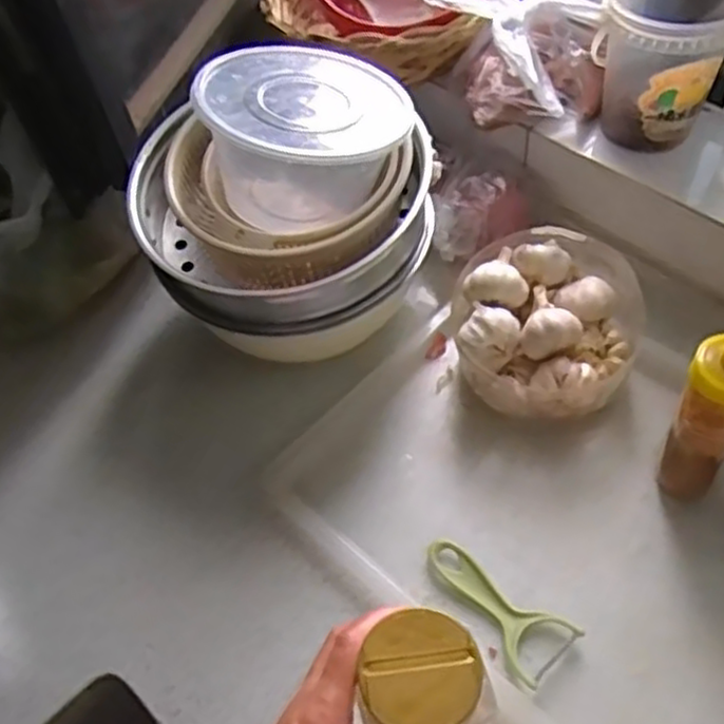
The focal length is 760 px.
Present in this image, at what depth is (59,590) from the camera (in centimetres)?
62.1

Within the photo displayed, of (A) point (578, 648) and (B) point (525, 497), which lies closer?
(A) point (578, 648)

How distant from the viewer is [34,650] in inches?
23.54

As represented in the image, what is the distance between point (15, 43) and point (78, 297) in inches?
10.95

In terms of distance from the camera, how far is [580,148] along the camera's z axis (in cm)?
76.3

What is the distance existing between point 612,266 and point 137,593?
1.620ft

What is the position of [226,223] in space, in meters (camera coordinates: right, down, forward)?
(-0.109, -0.111, 0.610)

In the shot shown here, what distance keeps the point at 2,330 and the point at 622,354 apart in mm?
596

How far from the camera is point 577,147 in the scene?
0.764 m

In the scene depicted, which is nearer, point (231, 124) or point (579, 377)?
point (231, 124)

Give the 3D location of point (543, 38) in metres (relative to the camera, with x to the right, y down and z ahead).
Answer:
(0.174, -0.310, 0.729)

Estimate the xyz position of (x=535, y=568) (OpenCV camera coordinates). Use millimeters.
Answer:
(139, 165, 607)

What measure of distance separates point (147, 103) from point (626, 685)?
647mm

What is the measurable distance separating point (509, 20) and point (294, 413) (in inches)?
16.08

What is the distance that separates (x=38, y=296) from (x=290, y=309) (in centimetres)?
30.2

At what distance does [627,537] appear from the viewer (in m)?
0.618

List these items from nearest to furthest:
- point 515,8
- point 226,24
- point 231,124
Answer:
point 231,124
point 515,8
point 226,24

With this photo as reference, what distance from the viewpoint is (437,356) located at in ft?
2.403

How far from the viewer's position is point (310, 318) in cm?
64.7

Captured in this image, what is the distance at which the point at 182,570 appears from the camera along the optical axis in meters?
0.633

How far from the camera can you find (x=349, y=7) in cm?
82.4

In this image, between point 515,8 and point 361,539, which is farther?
point 515,8

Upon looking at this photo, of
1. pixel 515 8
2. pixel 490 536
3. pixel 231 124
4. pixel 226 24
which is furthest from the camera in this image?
pixel 226 24
